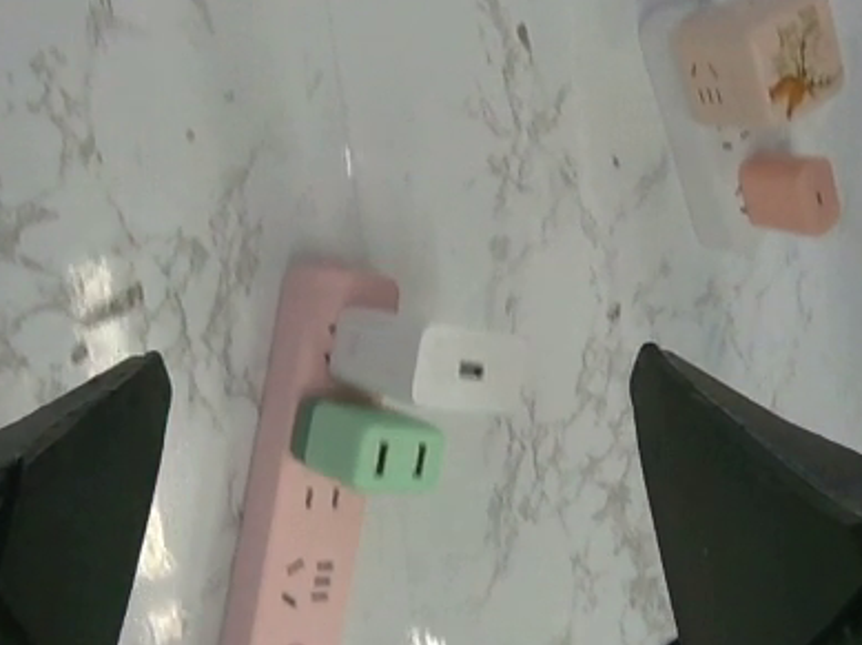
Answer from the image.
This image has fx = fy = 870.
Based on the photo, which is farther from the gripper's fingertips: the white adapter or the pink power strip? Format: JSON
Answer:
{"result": "pink power strip"}
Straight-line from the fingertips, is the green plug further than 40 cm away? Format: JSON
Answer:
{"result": false}
